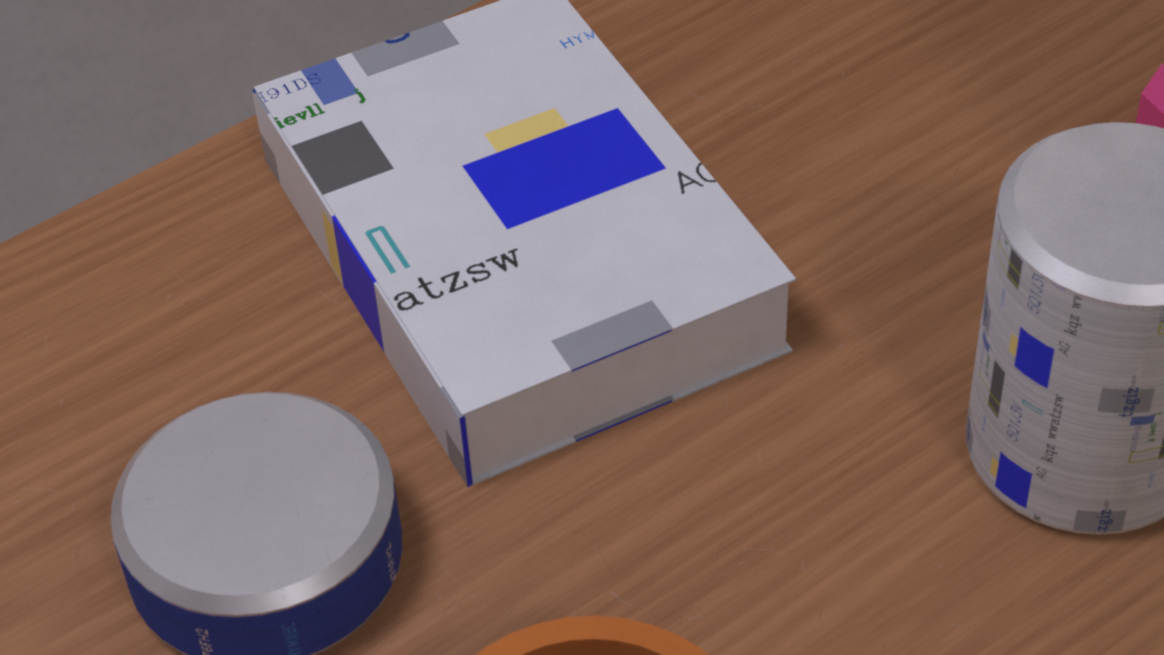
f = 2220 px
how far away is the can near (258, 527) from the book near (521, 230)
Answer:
14.3 cm.
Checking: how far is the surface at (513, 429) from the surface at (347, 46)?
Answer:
150.5 cm.
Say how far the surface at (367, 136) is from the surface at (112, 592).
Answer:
18.4 cm.
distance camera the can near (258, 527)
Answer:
65.3 cm.
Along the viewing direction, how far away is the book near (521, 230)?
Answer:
73.3 cm.
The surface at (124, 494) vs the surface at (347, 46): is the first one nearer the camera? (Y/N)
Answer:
Y.
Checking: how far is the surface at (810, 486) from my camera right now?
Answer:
70.0 cm.
